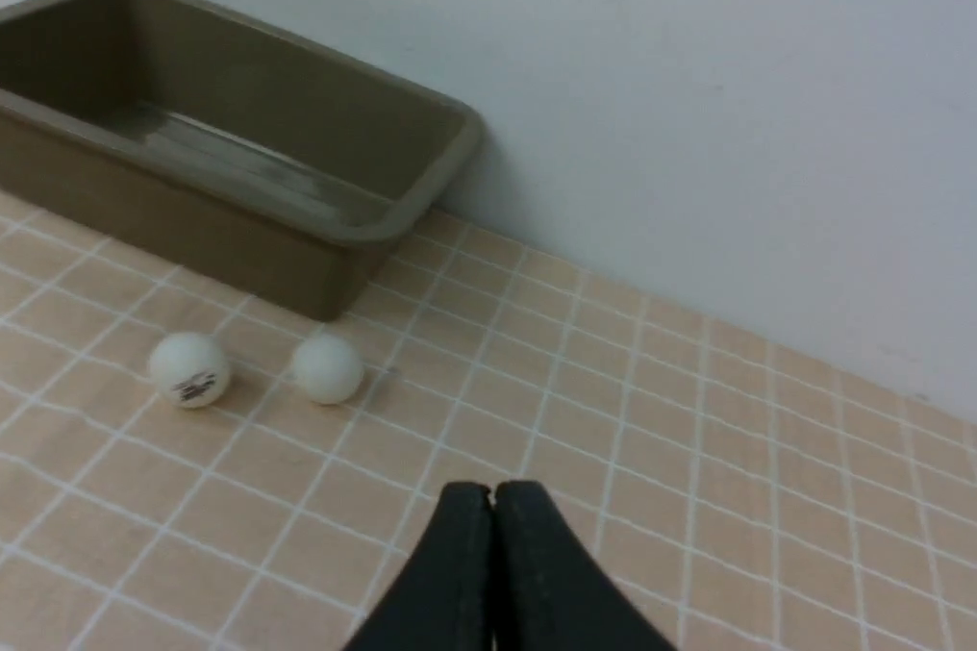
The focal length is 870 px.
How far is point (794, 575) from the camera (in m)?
0.472
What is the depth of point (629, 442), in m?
0.522
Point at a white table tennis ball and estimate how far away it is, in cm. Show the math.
Location: (187, 363)
Opposite edges: (161, 341), (217, 397)
Span in the image = √((217 − 161)² + (397 − 341)²) = 79 px
Physical span ≈ 4.0 cm
Depth = focal length × physical span / span in the image = 870 × 4.0 / 79 = 44.1 cm
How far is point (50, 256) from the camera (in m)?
0.524
